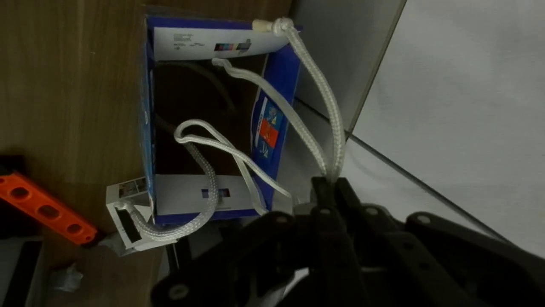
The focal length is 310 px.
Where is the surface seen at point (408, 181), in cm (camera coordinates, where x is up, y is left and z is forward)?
(-3.0, -15.2, 35.4)

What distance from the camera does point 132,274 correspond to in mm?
687

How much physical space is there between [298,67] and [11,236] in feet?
1.840

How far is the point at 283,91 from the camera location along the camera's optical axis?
388mm

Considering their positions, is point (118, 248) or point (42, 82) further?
point (118, 248)

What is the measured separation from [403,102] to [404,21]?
98mm

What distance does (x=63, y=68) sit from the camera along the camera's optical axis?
465mm

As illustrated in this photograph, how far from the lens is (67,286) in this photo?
24.33 inches

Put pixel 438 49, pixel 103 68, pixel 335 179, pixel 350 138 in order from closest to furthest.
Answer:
pixel 335 179 → pixel 438 49 → pixel 350 138 → pixel 103 68

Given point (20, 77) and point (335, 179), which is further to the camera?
point (20, 77)

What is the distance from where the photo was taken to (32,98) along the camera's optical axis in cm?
46.8

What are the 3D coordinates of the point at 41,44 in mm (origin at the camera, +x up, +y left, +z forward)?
(156, 329, 442)

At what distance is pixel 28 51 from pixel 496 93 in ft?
1.890

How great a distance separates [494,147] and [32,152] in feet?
2.053

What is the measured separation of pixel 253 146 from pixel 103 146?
10.72 inches

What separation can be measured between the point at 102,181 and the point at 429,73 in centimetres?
54.8

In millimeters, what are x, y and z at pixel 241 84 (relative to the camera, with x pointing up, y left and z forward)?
(129, 60, 571)

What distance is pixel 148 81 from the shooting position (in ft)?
1.032

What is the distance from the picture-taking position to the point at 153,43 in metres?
0.309

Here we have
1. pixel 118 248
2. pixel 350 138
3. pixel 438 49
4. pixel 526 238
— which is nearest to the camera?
pixel 526 238

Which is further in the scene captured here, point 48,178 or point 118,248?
point 118,248

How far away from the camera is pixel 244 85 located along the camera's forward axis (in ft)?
1.875

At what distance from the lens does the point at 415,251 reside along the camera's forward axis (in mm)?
95
